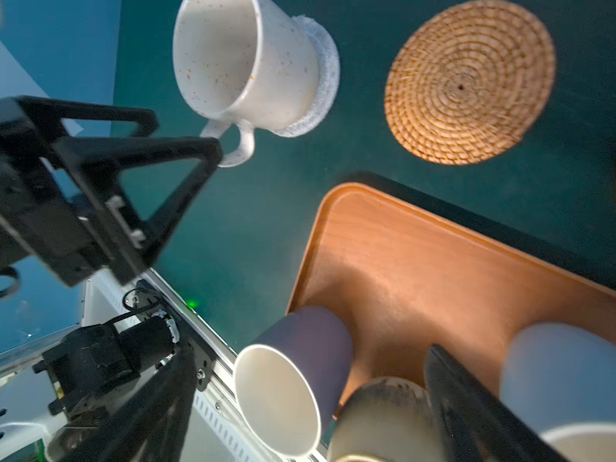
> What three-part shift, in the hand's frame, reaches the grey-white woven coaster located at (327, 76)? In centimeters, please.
Right by 2.3 centimeters, up by 8.5 centimeters, forward by 20.5 centimeters.
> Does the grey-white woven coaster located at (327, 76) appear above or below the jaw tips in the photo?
Above.
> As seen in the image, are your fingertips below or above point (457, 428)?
Above.
